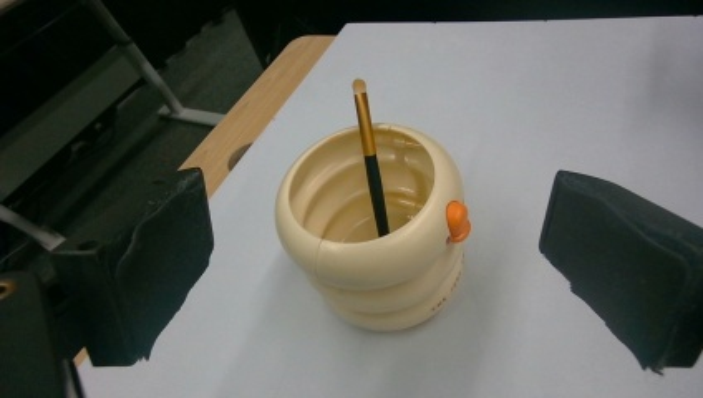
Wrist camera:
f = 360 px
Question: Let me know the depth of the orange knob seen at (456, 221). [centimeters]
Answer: 17.1 cm

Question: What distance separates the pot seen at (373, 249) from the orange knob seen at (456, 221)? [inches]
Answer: 1.7 in

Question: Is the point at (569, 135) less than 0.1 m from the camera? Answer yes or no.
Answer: No

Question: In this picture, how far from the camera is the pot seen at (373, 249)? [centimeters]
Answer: 16.6 cm

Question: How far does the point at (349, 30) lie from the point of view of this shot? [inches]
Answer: 19.5 in

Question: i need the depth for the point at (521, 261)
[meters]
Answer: 0.244 m

